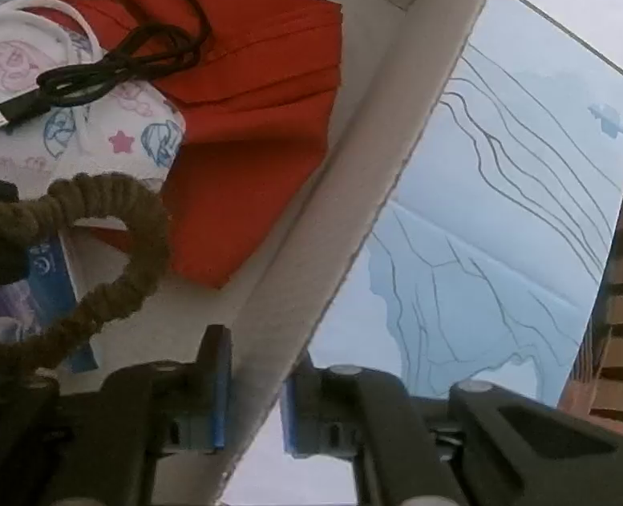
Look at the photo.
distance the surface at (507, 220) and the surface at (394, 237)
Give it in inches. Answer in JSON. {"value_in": 2.3}
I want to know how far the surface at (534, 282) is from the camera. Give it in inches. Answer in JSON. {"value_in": 10.6}
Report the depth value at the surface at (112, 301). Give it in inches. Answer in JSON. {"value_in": 6.4}
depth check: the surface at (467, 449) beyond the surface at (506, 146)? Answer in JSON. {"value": false}
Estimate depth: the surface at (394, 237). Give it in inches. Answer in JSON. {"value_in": 10.0}
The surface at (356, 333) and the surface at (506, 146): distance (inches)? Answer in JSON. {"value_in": 4.7}
